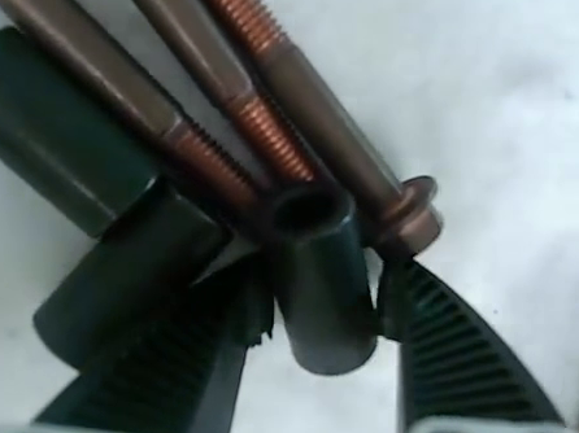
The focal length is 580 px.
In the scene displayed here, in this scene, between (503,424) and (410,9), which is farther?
(410,9)

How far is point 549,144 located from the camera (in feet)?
0.427

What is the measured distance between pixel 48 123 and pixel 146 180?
17 millimetres

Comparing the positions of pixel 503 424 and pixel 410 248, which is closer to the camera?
pixel 503 424

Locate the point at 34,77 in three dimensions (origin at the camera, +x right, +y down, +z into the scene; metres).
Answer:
(-0.039, -0.022, 0.090)

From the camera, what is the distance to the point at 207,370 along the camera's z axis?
0.095 m

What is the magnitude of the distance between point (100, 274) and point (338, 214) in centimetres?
4.2

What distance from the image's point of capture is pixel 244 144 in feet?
0.369

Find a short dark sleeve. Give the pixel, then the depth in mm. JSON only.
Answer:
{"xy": [320, 258], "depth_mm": 103}

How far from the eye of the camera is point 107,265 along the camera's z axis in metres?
0.100

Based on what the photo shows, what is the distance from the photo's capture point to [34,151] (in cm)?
9.2

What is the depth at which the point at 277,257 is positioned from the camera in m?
0.106

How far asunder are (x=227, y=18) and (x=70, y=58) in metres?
0.027

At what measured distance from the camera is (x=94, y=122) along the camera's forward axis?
0.094 m

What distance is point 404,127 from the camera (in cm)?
12.1

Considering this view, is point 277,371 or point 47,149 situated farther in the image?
point 277,371

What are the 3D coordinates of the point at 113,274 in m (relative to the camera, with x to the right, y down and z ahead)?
(-0.029, 0.010, 0.100)

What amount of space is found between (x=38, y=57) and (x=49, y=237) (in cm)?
3.4
